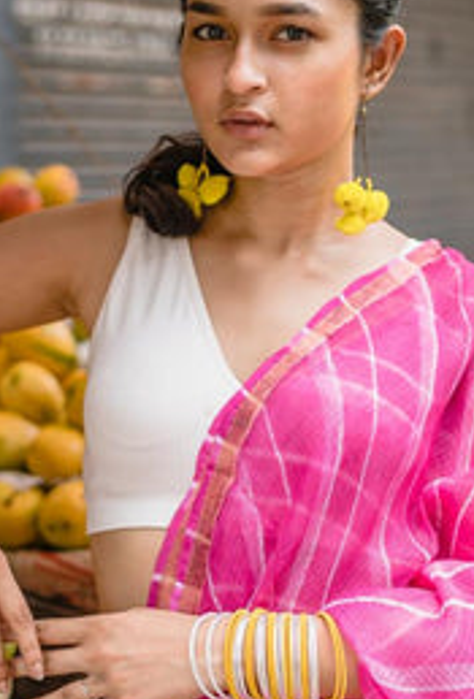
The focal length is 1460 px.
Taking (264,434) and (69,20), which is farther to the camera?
(69,20)

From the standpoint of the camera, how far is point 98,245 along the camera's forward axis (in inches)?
76.7

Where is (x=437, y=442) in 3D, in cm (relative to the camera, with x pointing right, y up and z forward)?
(25, -12, 180)

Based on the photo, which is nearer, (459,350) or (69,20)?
(459,350)

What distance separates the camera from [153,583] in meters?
1.78

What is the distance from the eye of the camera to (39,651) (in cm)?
167

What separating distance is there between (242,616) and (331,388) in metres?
0.29

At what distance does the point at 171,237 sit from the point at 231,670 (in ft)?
1.92

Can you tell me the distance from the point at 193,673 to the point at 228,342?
41 centimetres

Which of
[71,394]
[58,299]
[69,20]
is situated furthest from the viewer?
[69,20]

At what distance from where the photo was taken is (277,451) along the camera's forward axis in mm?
1724

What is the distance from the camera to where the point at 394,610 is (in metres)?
1.68

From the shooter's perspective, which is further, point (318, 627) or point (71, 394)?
point (71, 394)

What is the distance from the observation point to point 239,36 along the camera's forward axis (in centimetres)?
178

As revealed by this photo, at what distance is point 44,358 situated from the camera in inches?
127

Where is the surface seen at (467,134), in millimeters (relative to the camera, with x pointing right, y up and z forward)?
(1471, 1373, 9555)

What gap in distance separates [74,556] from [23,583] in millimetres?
114

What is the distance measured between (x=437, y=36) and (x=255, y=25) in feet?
25.1

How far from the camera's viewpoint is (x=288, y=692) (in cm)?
168

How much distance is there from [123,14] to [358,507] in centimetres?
533

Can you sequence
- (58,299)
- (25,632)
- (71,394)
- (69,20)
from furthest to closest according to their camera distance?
(69,20)
(71,394)
(58,299)
(25,632)

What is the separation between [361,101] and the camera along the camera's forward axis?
1.91m

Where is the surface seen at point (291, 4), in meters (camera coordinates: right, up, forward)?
(0.06, 0.41, 1.76)
